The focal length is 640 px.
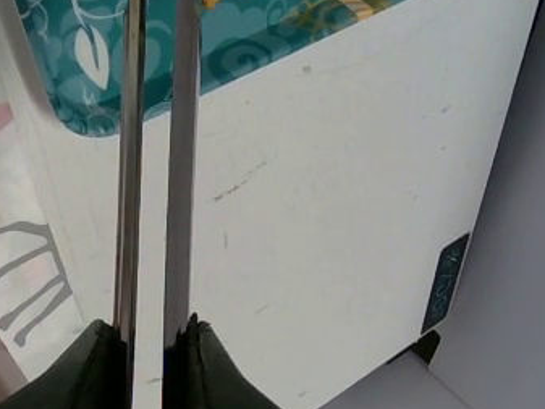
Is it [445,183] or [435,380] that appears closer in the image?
[445,183]

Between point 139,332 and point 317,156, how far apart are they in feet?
0.443

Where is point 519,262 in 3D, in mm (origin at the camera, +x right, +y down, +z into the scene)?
(189, 46, 518)

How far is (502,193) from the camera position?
51.1cm

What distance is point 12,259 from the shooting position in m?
0.252

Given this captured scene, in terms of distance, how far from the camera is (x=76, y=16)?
218 millimetres

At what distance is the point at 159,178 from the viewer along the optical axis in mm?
283

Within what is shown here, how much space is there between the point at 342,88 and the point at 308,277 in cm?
13.1

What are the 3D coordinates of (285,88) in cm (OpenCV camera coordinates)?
(0.5, -5.5, 31.0)

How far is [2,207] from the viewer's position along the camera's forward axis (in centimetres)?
23.7

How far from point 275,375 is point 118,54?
291 millimetres

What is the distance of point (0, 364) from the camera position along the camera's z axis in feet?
0.553

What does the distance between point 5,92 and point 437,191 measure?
12.70 inches

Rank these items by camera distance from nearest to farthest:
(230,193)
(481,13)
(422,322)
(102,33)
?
(102,33), (230,193), (481,13), (422,322)

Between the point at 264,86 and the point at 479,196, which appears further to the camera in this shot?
the point at 479,196

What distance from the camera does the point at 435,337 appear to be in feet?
2.038

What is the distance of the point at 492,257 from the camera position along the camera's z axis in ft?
1.765

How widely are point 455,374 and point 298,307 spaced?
258 millimetres

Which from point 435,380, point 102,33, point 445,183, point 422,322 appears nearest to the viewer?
point 102,33

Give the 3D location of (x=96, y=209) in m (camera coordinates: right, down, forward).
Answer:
(-0.077, 0.002, 0.270)

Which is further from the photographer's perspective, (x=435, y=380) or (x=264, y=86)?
(x=435, y=380)

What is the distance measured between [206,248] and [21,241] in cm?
10.6

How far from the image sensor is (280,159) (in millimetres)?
335
